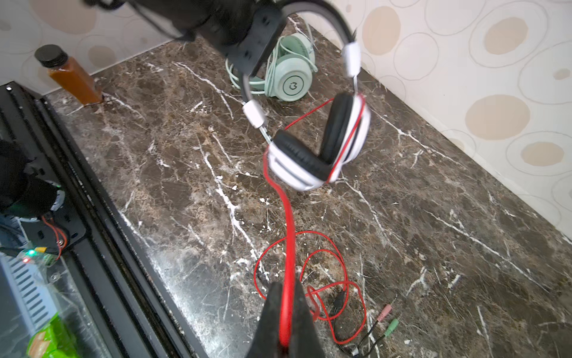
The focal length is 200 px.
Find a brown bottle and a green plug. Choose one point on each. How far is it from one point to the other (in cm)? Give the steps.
Brown bottle: pixel (66, 72), depth ≈ 38.4 cm
Green plug: pixel (394, 323), depth ≈ 35.5 cm
Offset in the image plane ≈ 74.9 cm
Depth offset = 38.4 − 35.5 = 2.9 cm
Straight-line distance = √(offset in the image plane² + depth offset²) = √(74.9² + 2.9²) = 75.0 cm
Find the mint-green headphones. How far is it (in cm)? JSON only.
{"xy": [290, 65], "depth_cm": 44.3}
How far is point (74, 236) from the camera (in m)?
0.34
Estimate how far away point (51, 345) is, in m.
0.27
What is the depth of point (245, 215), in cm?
40.2
